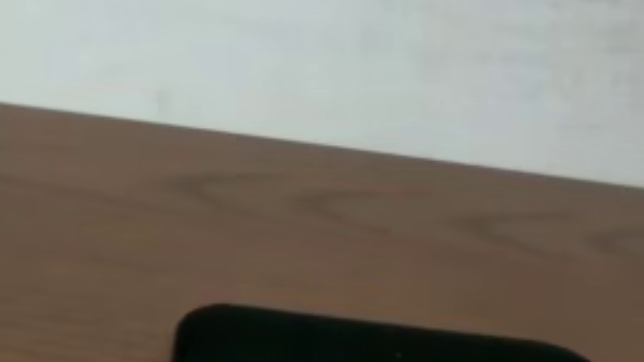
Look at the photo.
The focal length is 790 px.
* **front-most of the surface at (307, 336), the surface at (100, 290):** the surface at (307, 336)
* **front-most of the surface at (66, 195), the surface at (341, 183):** the surface at (66, 195)
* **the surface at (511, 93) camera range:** 618 millimeters
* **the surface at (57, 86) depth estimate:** 600 millimeters
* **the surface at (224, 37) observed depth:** 589 millimeters
